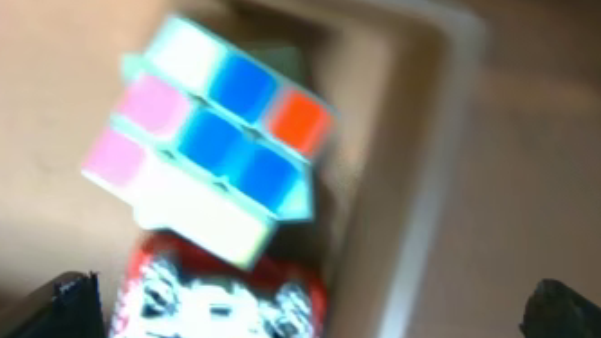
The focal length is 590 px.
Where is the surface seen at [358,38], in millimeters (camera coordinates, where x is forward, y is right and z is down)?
(225, 23, -51)

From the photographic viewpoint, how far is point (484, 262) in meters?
0.237

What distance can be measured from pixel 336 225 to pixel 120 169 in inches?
3.68

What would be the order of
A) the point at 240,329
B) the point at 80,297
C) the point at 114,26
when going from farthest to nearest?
the point at 114,26, the point at 240,329, the point at 80,297

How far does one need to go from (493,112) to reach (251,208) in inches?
4.33

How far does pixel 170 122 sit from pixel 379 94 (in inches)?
3.55

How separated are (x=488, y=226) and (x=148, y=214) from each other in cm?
13.4

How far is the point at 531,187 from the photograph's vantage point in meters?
0.234

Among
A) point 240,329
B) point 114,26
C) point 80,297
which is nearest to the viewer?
point 80,297

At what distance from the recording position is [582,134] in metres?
0.231

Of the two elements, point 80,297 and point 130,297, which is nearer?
point 80,297

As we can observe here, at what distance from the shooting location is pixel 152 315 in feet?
0.590

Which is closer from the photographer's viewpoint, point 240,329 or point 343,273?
point 240,329

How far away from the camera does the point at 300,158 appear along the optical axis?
0.578 ft

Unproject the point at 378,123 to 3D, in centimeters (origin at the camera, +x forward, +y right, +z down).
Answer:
(23.0, 3.1, -1.8)

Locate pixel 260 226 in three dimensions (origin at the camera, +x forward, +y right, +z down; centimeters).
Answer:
(17.7, -1.2, 1.7)

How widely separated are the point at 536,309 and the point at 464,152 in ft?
0.469

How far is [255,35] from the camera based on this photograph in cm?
22.4

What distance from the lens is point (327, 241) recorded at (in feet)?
0.773

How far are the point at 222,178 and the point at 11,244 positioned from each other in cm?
11.1

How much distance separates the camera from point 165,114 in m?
0.171

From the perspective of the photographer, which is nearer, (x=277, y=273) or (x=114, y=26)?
(x=277, y=273)

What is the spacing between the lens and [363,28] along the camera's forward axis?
22.0 centimetres
